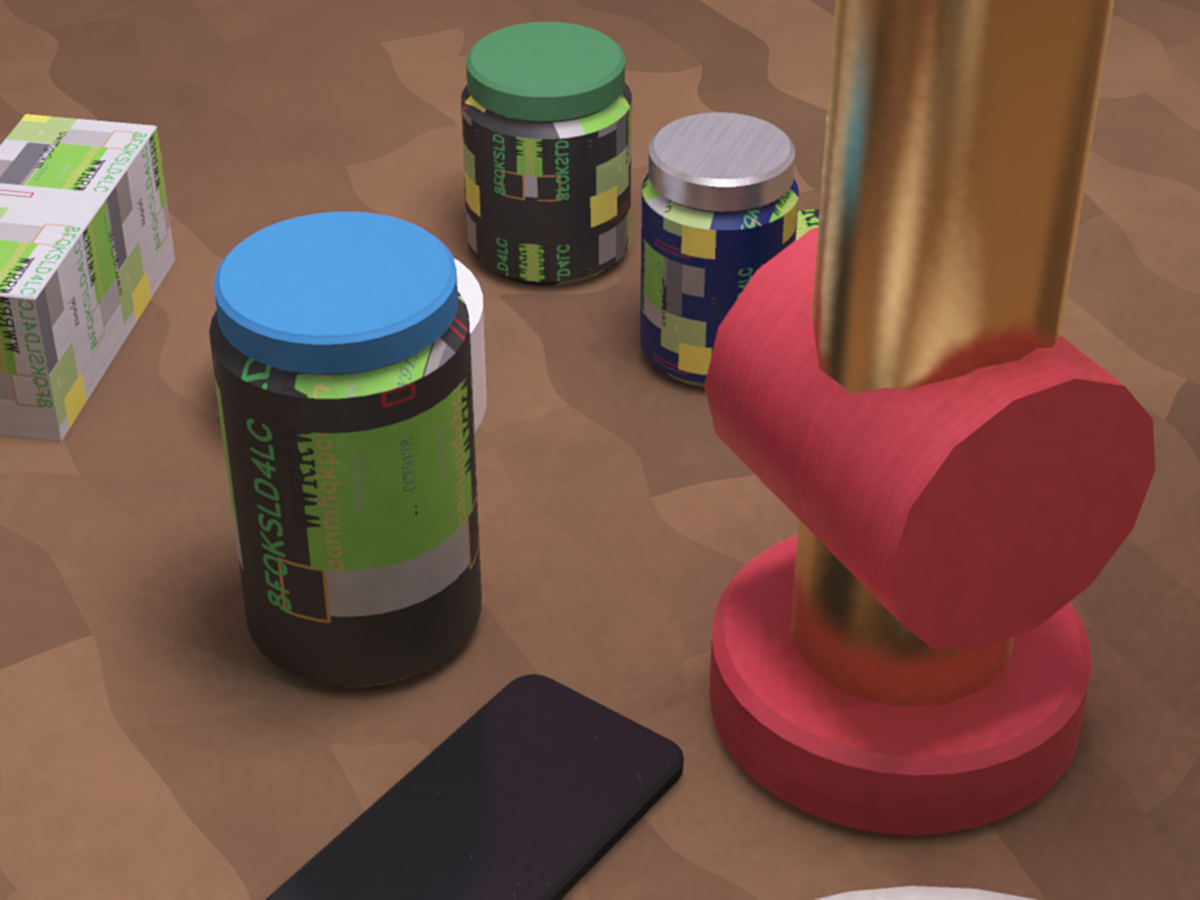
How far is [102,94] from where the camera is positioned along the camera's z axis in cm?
110.9

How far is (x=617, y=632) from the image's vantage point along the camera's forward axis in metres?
0.783

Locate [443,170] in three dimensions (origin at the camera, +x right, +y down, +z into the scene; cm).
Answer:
(-7.5, -13.4, 104.7)

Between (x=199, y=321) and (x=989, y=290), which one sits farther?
(x=199, y=321)

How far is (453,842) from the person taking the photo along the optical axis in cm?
69.1

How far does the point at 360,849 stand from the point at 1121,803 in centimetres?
24.8

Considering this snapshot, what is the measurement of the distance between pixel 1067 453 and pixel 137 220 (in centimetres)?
45.5

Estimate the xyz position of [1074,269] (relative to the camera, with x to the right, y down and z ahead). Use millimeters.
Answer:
(212, -81, 976)

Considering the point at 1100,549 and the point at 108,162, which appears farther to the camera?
the point at 108,162

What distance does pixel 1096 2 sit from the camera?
22.37 inches

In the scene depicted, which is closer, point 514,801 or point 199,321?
point 514,801

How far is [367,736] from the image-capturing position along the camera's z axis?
0.741m

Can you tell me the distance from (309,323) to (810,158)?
1.435 ft

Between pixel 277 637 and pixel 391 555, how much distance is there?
0.195 ft

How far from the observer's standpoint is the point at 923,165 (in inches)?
23.07

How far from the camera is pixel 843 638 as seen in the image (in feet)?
2.281

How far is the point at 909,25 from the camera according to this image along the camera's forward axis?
0.566 m
